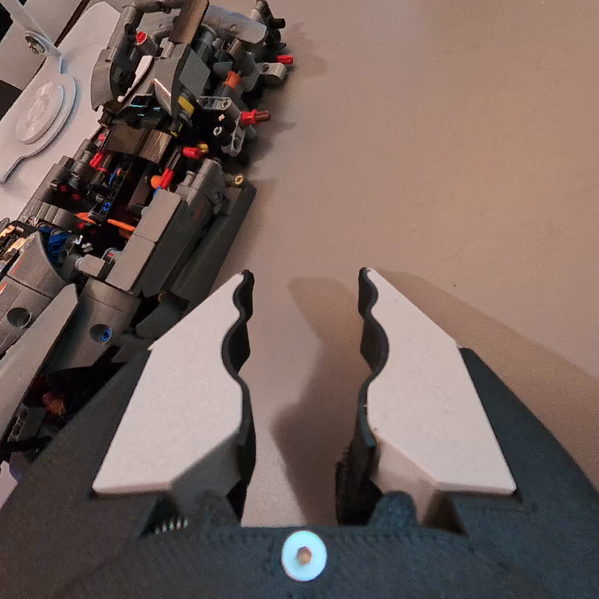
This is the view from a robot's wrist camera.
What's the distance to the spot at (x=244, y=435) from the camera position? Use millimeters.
70 mm.
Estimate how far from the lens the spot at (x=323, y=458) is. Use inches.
5.5 in.
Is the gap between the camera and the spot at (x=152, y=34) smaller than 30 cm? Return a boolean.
True
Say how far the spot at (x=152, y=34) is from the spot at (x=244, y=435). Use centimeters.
23.8 cm.
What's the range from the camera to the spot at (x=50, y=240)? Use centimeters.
16.8 cm.
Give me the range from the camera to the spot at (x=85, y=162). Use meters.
0.221 m.
